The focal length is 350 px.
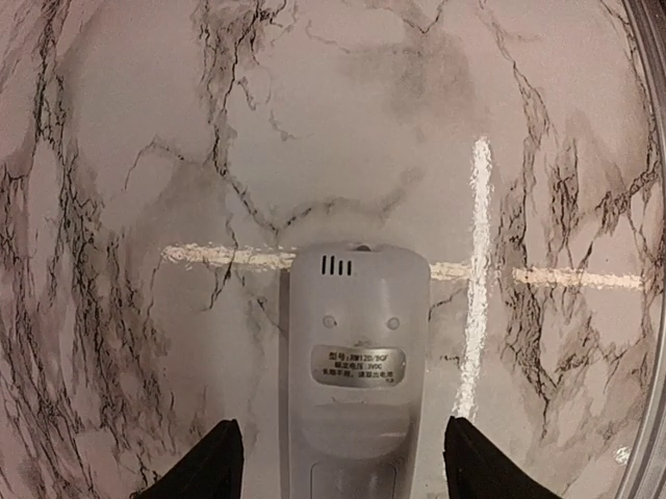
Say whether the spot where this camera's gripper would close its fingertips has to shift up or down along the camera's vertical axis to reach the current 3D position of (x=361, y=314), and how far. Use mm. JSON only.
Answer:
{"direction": "up", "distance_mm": 37}

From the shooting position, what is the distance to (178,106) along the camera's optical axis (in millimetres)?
121

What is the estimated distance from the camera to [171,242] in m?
0.121

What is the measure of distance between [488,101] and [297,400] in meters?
0.129

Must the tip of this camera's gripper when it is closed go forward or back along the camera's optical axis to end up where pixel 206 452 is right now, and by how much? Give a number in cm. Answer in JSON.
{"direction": "back", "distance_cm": 2.1}

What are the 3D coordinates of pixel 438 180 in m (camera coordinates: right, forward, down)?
(0.035, 0.120, -0.027)

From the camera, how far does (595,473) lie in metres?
0.118

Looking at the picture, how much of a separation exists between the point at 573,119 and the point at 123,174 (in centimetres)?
18.9

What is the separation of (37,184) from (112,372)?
0.096 metres

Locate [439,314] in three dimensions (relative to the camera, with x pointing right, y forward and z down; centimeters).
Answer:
(3.5, 12.0, 2.0)

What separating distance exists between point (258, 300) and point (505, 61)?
137mm

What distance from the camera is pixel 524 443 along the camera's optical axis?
0.119 metres

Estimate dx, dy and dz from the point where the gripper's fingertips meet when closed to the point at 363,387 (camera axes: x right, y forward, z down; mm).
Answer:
(6, 5, -15)

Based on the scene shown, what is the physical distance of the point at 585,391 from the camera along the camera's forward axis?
119 millimetres

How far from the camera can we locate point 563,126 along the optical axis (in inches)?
4.70

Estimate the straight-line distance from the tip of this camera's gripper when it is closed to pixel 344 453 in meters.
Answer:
0.010

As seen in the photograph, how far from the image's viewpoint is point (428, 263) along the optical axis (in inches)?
4.37

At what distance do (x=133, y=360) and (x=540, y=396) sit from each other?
0.165 meters

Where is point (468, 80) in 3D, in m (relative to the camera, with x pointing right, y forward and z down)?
(0.051, 0.120, -0.069)

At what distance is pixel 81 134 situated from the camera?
0.122 m

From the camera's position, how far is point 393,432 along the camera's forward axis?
0.323 feet

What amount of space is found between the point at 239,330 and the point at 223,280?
19 mm
